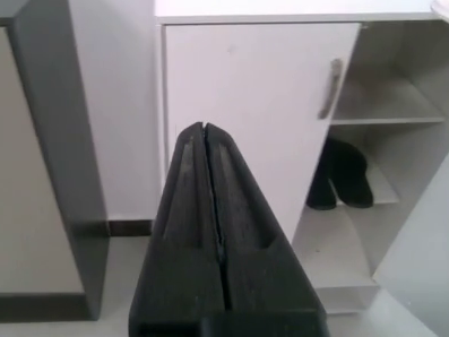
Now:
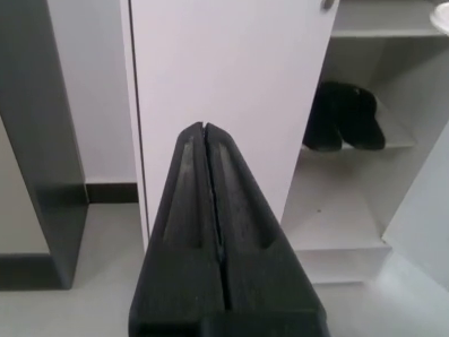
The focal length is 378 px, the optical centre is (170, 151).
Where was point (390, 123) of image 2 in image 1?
[379, 182]
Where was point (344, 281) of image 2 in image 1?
[340, 311]
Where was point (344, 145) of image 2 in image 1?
[338, 202]
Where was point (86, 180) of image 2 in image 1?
[109, 217]
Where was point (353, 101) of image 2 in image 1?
[348, 160]
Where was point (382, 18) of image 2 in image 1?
[372, 106]
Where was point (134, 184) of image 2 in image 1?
[151, 221]
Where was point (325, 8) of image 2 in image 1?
[322, 116]
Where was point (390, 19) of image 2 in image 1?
[378, 108]
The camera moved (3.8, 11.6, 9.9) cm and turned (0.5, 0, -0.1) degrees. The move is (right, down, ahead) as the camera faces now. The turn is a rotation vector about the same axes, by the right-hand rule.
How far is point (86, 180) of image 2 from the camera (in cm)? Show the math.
Same point in image 1: (109, 217)
Lens distortion: small
With the camera's turn undone = (109, 217) rotated by (-0.5, 0, 0.1) degrees = (109, 220)
Parallax in y = 220 − 180 = 40 px
Pixels from centre = 220 − 151 = 69 px
Depth = (focal length × move down − pixels from centre × move ahead) ÷ parallax = (378 × 11.6 − 69 × 9.9) ÷ 40 = (4384.8 − 683.1) ÷ 40 = 3701.7 ÷ 40 = 92.5 cm
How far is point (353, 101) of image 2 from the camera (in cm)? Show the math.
Same point in image 1: (348, 160)
Lens distortion: small
With the camera's turn undone = (348, 160) rotated by (-0.5, 0, 0.1) degrees = (348, 164)
Parallax in y = 164 − 101 = 63 px
Pixels from centre = 164 − 151 = 13 px
Depth = (focal length × move down − pixels from centre × move ahead) ÷ parallax = (378 × 11.6 − 13 × 9.9) ÷ 63 = (4384.8 − 128.7) ÷ 63 = 4256.1 ÷ 63 = 67.6 cm
